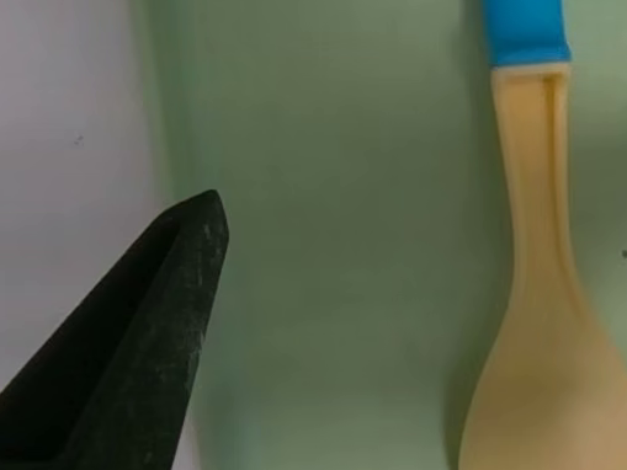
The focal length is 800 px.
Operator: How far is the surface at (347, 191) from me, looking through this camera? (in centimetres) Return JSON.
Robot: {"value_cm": 16.2}
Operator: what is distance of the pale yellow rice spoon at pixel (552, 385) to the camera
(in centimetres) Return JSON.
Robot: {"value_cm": 15.5}
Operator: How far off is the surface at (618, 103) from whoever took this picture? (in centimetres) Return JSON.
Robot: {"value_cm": 15.0}
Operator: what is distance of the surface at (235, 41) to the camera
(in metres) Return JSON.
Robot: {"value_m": 0.161}
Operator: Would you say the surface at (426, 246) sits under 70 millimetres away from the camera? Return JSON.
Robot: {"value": false}
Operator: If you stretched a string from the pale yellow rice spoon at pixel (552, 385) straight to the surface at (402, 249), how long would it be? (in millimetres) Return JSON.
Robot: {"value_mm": 41}
